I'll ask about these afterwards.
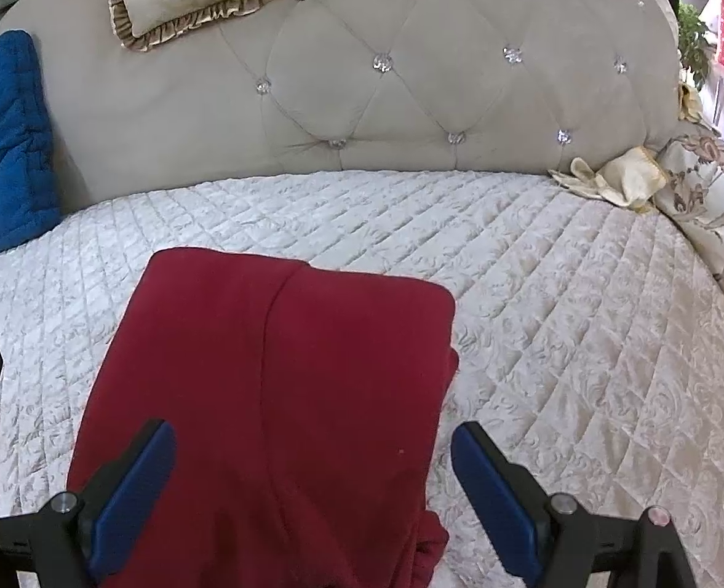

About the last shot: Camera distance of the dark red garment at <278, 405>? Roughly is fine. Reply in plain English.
I'd estimate 6 inches.
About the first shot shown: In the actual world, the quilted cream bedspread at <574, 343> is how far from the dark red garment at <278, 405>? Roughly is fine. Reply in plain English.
~8 inches
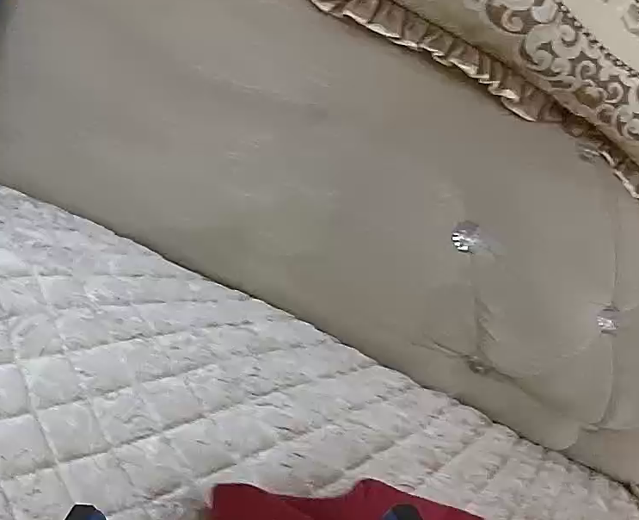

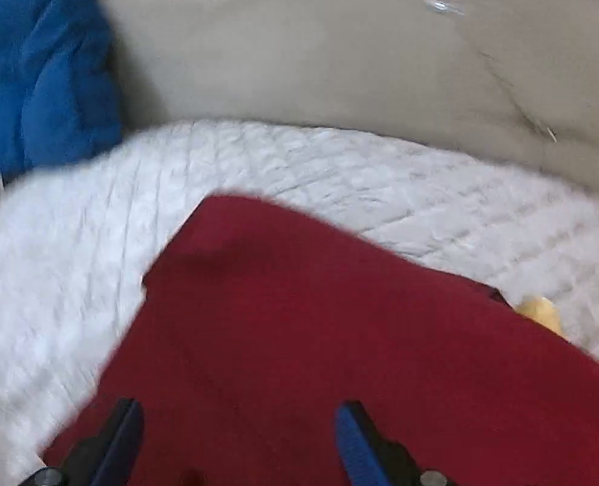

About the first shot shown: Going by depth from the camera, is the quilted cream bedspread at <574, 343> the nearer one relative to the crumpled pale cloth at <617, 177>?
yes
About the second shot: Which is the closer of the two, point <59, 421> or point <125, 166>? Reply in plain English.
Point <59, 421> is closer to the camera.
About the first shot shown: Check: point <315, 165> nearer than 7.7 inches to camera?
no
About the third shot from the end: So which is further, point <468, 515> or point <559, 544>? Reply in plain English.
That's point <468, 515>.
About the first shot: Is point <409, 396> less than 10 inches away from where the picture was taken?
yes
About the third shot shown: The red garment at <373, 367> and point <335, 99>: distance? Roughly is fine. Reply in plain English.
12 inches
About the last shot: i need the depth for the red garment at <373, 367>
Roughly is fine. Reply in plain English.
Somewhere near 6 inches.
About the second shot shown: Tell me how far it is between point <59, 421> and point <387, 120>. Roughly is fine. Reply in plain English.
They're about 12 inches apart.
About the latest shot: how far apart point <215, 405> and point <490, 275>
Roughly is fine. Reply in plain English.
approx 7 inches
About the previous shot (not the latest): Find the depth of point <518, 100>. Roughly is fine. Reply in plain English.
16 inches.
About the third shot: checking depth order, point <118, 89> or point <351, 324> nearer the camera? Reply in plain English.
Closer: point <351, 324>
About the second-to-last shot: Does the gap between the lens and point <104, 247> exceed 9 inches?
yes
